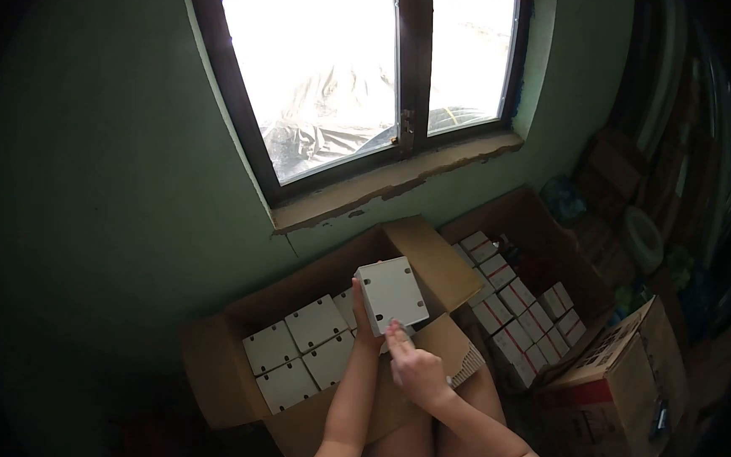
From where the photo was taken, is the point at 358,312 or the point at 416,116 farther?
the point at 416,116

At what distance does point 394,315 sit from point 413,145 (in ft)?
1.45

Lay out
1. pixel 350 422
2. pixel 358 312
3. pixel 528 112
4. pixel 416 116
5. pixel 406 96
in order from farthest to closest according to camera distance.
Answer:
pixel 528 112 → pixel 416 116 → pixel 406 96 → pixel 358 312 → pixel 350 422

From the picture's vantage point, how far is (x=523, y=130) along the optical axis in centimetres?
73.1

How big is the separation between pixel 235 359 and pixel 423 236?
0.58 metres

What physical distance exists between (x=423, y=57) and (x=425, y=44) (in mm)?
34

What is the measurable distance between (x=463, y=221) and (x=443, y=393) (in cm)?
67.4

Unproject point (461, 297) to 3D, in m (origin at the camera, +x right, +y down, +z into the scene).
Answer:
(0.220, 0.159, 0.553)

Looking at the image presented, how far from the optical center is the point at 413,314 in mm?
459

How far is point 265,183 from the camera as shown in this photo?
52.8 centimetres

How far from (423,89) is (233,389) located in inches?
32.86

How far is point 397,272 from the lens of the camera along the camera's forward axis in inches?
19.61

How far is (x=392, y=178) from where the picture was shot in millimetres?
617

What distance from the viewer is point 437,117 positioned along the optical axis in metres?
1.18

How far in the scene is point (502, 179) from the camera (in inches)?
33.50

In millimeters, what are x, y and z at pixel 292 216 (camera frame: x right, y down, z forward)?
(-159, -27, 555)

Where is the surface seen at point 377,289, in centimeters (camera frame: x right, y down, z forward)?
(2.2, 11.2, 47.0)

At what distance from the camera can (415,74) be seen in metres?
0.51

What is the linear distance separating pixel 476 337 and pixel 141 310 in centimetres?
102.0

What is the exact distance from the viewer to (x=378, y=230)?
0.69m

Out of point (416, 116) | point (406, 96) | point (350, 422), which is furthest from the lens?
point (416, 116)

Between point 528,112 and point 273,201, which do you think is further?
point 528,112
